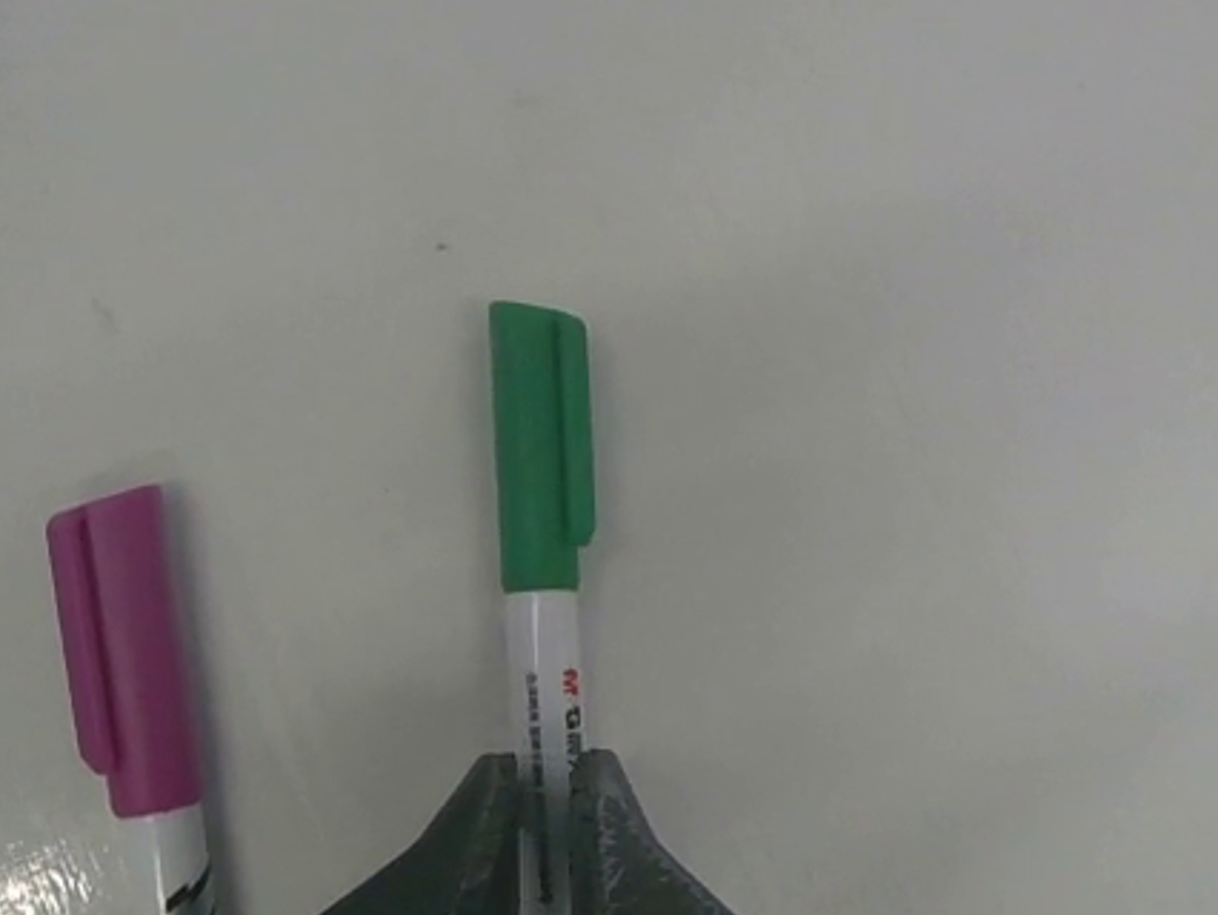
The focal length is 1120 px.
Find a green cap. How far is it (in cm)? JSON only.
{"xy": [541, 450], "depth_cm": 15.2}
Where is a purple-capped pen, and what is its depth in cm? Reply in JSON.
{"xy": [130, 676], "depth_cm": 13.5}
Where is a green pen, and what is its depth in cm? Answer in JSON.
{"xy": [536, 721], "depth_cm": 15.5}
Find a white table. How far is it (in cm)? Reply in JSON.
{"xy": [1053, 324], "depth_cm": 18.7}
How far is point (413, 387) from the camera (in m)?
0.157
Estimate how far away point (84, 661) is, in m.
0.134
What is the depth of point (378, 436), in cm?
15.6
